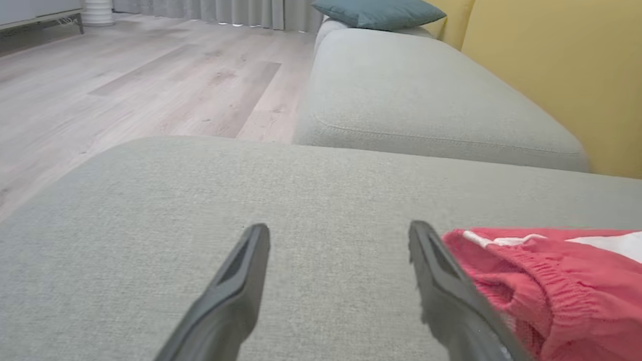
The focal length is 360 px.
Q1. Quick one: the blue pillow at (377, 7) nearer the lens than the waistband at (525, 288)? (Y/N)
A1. N

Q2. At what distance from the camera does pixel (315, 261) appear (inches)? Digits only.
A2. 10.3

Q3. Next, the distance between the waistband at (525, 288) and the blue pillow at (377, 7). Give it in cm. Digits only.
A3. 166.4

